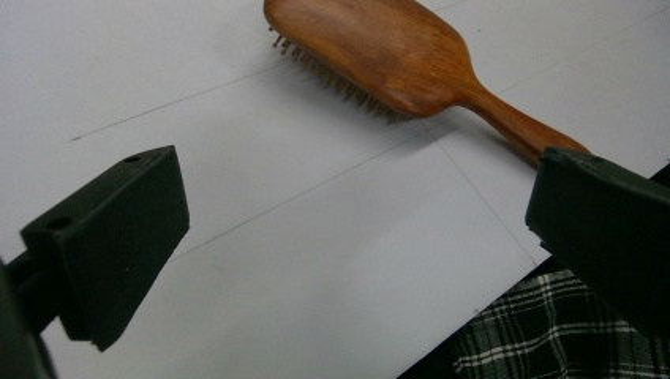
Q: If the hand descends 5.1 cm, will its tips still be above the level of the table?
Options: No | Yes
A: Yes
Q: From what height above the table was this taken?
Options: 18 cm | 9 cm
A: 18 cm
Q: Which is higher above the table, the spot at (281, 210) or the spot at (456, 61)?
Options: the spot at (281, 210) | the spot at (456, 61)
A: the spot at (456, 61)
